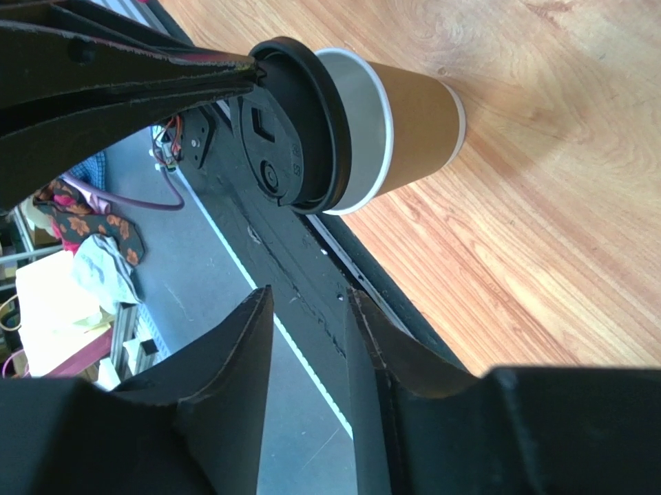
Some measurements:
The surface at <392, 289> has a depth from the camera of 36.7 centimetres.
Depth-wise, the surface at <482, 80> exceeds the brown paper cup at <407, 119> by 4.5 centimetres.
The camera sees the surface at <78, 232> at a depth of 83.3 centimetres.
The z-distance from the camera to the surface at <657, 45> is 20.7 centimetres.
